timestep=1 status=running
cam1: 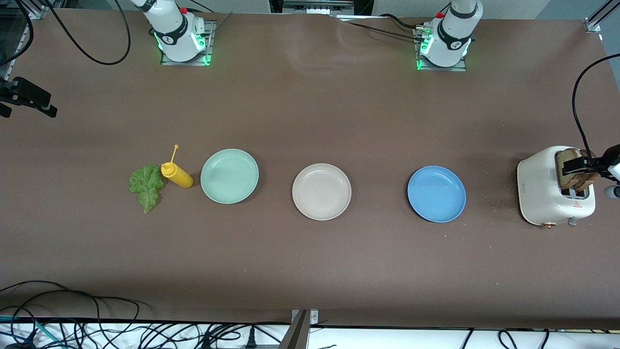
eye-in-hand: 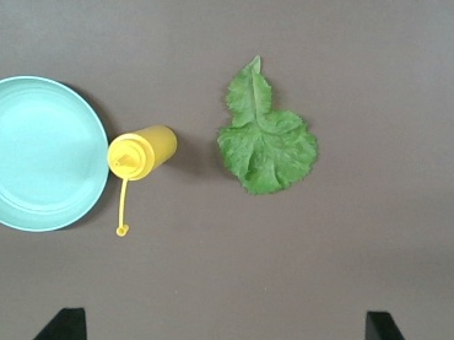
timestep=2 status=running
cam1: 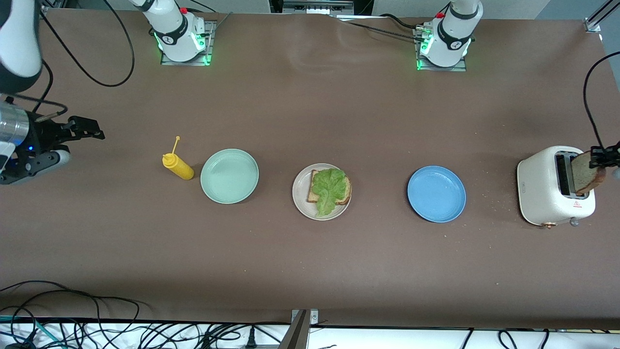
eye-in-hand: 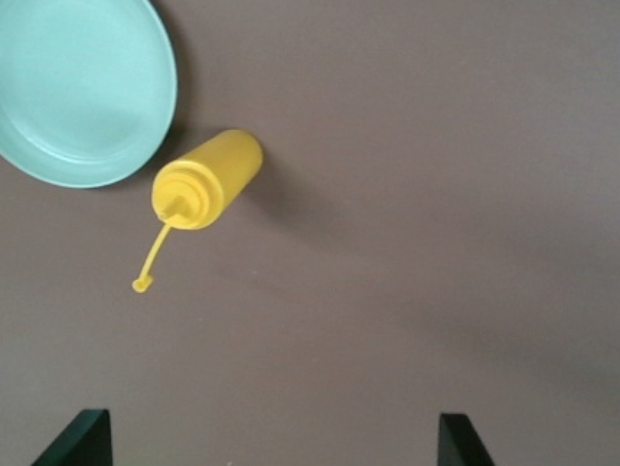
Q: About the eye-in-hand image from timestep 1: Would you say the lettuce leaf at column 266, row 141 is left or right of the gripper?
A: Right
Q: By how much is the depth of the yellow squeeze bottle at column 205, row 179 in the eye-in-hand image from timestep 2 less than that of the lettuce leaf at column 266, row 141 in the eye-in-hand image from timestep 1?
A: 0.243 meters
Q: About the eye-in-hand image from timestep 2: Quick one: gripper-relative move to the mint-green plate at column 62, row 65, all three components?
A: 0.207 meters left, 0.158 meters up, 0.343 meters forward
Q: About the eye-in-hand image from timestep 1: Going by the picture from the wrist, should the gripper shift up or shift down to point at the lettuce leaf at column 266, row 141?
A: Up
